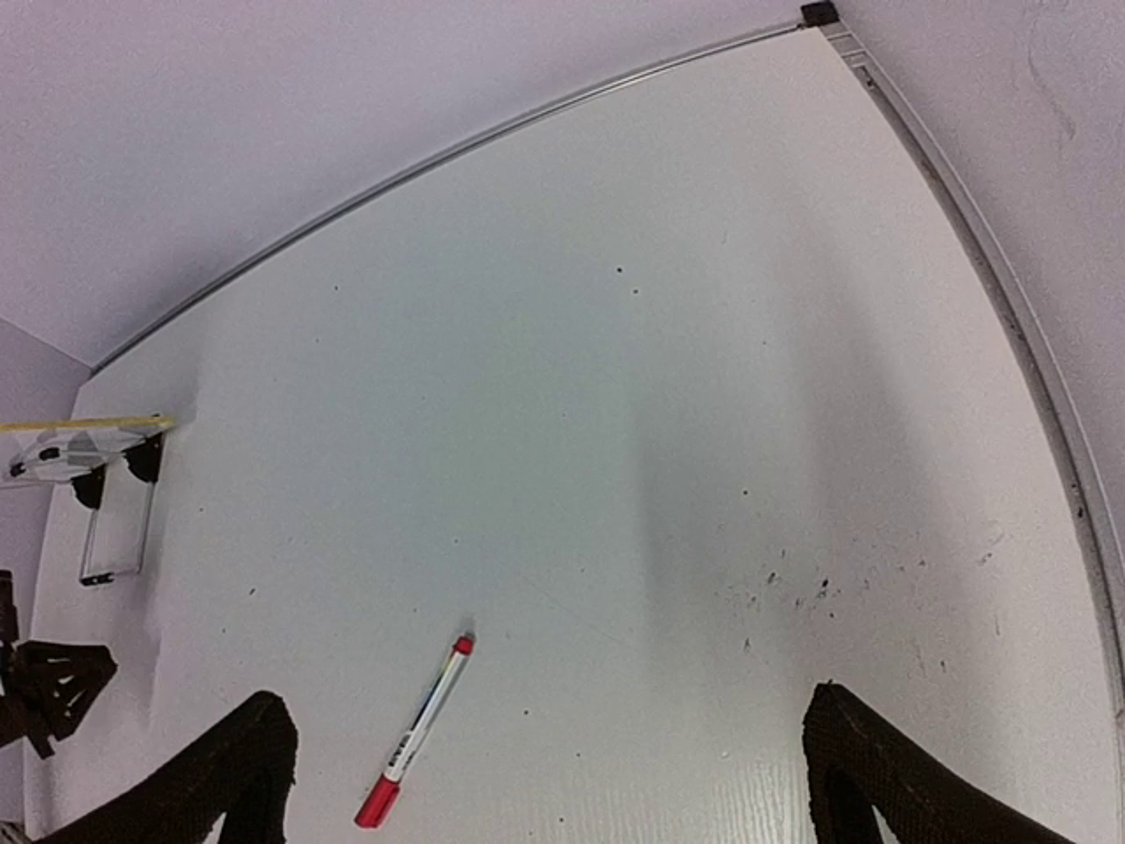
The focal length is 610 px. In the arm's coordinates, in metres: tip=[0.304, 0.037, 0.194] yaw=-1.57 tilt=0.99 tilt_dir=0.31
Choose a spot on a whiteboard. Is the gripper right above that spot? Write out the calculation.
Whiteboard: at (645, 396)
Going straight down, the gripper lands at: (733, 700)
Offset right in the picture ≈ -0.033 m
Offset up in the picture ≈ 0.166 m
Picture right, in the arm's axes = (cos(yaw), sin(yaw)) = (cos(-1.57), sin(-1.57)) = (0.001, -1.000)
Picture up, in the arm's axes = (-sin(yaw), cos(yaw)) = (1.000, 0.001)
Move = offset right * picture right + offset up * picture up = -0.033 * (0.001, -1.000) + 0.166 * (1.000, 0.001) = (0.166, 0.033) m
Goal = tip + move = (0.304, 0.037) + (0.166, 0.033) = (0.470, 0.070) m
Length of the move = sqrt(0.166^2 + 0.033^2) = 0.169 m
Lined up (within 0.02 m)? 0.169 >= 0.02, so no
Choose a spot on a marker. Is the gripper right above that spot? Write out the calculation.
Marker: at (373, 813)
Going straight down, the gripper lands at: (733, 700)
Offset right in the picture ≈ -0.210 m
Offset up in the picture ≈ -0.072 m
Picture right, in the arm's axes = (cos(yaw), sin(yaw)) = (cos(-1.57), sin(-1.57)) = (0.001, -1.000)
Picture up, in the arm's axes = (-sin(yaw), cos(yaw)) = (1.000, 0.001)
Move = offset right * picture right + offset up * picture up = -0.210 * (0.001, -1.000) + (-0.072) * (1.000, 0.001) = (-0.072, 0.210) m
Goal = tip + move = (0.304, 0.037) + (-0.072, 0.210) = (0.232, 0.247) m
Length of the move = sqrt((-0.072)^2 + 0.210^2) = 0.222 m
Lined up (within 0.02 m)? 0.222 >= 0.02, so no
